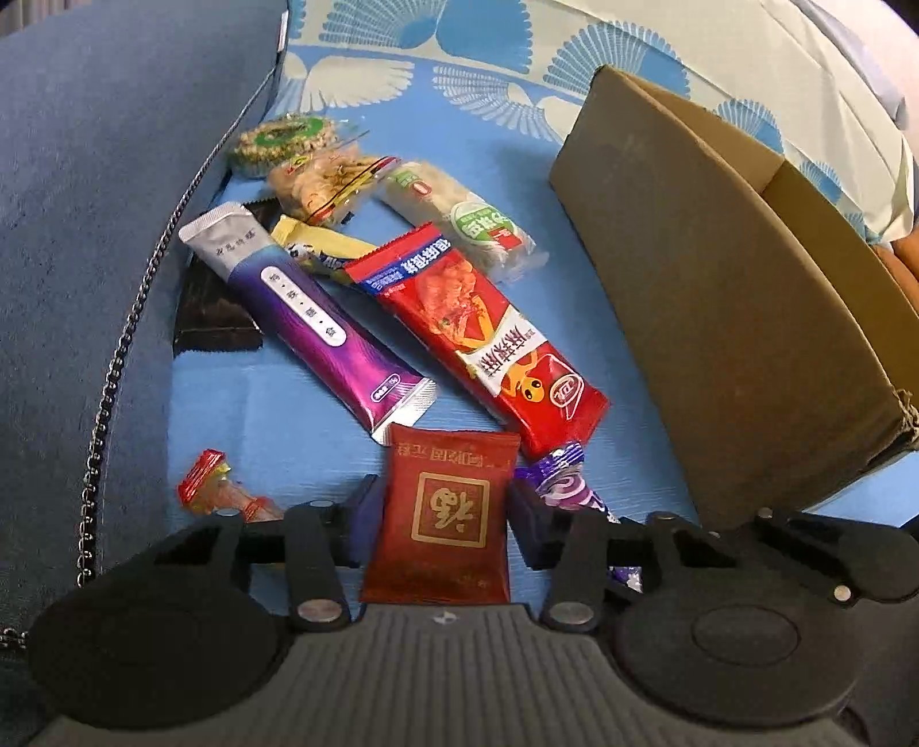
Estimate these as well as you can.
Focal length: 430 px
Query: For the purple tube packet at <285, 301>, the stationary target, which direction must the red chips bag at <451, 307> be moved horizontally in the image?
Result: left
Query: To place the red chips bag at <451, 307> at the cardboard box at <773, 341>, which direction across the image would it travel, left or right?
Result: right
